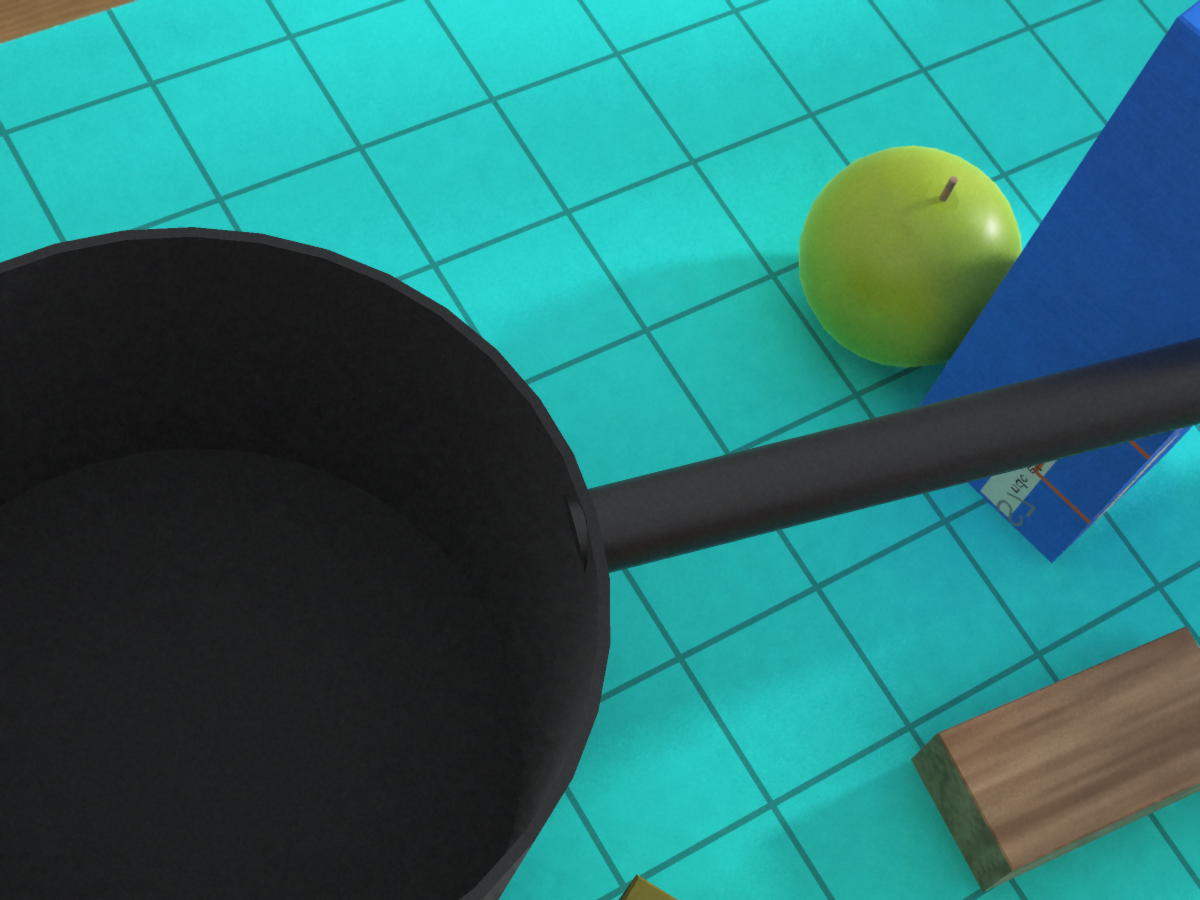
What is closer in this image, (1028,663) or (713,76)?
(1028,663)

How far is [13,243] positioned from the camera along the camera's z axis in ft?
1.989

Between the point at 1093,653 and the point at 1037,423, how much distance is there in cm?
15.3

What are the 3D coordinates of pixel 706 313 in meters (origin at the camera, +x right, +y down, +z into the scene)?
(0.036, -0.046, 0.641)

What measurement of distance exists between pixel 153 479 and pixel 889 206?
24.3cm

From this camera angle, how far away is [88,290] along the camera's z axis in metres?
0.494

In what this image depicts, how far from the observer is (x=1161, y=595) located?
24.41 inches

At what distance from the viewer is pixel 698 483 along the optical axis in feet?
1.547

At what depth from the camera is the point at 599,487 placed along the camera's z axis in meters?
0.476

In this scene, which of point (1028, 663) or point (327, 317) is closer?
point (327, 317)

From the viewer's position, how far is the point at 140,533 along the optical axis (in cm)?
56.3

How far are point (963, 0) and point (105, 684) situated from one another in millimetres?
416

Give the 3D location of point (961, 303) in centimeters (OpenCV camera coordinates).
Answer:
(11.4, -4.6, 59.5)

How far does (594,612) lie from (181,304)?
0.146 meters

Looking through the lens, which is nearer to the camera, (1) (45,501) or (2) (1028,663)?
(1) (45,501)

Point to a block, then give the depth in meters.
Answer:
(1069, 759), 0.559 meters

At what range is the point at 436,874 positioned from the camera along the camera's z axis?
0.531 metres

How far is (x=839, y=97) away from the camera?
2.282 ft
